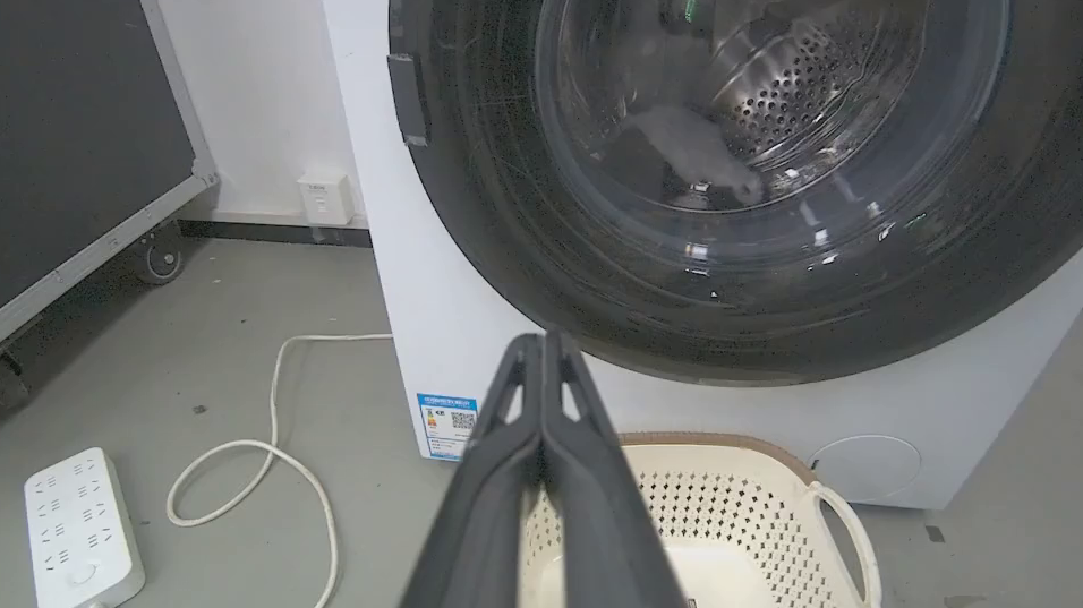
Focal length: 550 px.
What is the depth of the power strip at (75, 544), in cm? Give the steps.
Real size ≈ 11.1 cm
Endpoints: (31, 557), (130, 530)
Size in the image = √((130 − 31)² + (557 − 530)²) = 103 px
Depth = focal length × real size ÷ size in the image = 550 × 11.1 ÷ 103 = 59.3 cm
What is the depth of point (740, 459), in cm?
56.3
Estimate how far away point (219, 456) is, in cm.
74.5
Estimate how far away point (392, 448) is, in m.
0.750
